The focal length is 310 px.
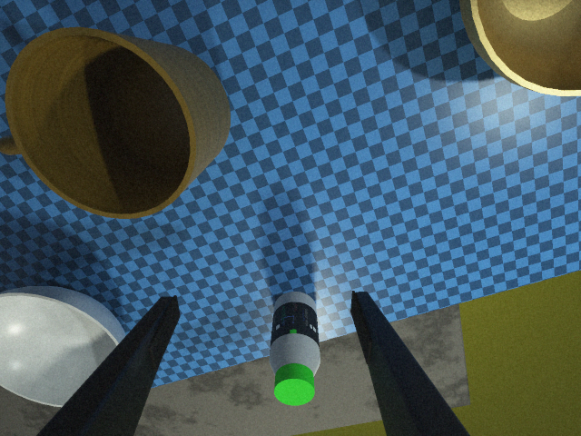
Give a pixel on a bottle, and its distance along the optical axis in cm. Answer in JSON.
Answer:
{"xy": [294, 348], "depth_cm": 24.4}

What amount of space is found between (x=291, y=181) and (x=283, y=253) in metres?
0.07

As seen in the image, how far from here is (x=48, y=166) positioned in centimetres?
16.9

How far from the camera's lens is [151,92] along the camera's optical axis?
0.23 metres

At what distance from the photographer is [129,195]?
0.641ft

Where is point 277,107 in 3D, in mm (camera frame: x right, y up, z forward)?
(-10, 82, 231)

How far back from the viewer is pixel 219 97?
0.21 m

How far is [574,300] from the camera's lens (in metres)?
1.24

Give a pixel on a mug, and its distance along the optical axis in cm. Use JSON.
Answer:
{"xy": [113, 119], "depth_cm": 23.4}

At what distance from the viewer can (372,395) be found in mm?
366

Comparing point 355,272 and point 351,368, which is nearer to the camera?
point 355,272

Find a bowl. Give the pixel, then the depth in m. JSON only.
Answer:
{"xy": [53, 341], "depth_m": 0.332}

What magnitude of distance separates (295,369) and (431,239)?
159 mm

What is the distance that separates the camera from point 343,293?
30.3cm

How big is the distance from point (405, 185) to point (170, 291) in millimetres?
239

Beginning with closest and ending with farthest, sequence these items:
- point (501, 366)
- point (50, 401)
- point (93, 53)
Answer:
point (93, 53) → point (50, 401) → point (501, 366)

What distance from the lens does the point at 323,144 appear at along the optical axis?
0.795 ft

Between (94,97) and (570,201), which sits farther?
(570,201)

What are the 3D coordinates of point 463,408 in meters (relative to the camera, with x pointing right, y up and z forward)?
(0.850, -0.934, 1.532)

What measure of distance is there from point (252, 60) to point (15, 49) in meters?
0.17
